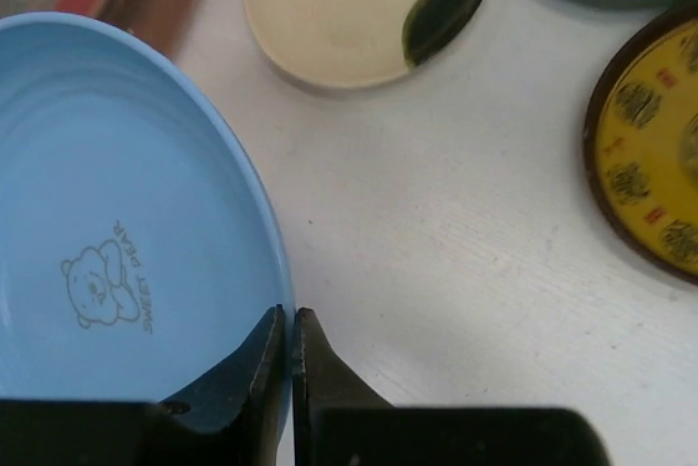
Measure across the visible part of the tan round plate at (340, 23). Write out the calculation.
Physical size ≈ 13.1 cm
Edge pixels: (250, 24), (464, 24)
Size in the image = 464 − 250 = 214 px
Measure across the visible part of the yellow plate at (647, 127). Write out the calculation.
Physical size ≈ 11.7 cm
Edge pixels: (646, 26), (646, 256)
Size in the image = 256 − 26 = 230 px
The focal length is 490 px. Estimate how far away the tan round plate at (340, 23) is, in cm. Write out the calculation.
Distance from the camera = focal length × physical size ÷ size in the image = 490 × 13.1 ÷ 214 = 30.0 cm
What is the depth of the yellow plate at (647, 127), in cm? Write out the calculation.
Distance from the camera = focal length × physical size ÷ size in the image = 490 × 11.7 ÷ 230 = 24.9 cm
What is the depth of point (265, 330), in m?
0.121
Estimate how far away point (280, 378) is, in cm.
9.2
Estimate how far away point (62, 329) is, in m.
0.204
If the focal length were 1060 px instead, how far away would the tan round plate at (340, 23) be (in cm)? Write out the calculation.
Distance from the camera = focal length × physical size ÷ size in the image = 1060 × 13.1 ÷ 214 = 64.9 cm
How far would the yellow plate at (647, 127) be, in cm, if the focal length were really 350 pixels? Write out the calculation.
Distance from the camera = focal length × physical size ÷ size in the image = 350 × 11.7 ÷ 230 = 17.8 cm
